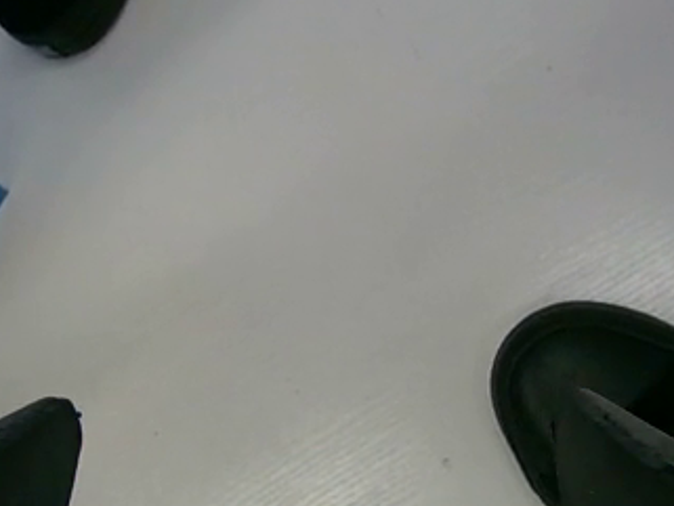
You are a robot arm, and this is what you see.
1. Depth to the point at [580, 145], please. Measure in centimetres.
36.4 cm
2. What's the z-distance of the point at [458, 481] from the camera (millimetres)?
347 mm
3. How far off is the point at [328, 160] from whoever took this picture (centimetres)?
39.9 cm
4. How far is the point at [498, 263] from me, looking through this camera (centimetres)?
36.4 cm
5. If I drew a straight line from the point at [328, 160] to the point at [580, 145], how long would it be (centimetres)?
11.5 cm
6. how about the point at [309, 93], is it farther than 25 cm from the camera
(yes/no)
yes
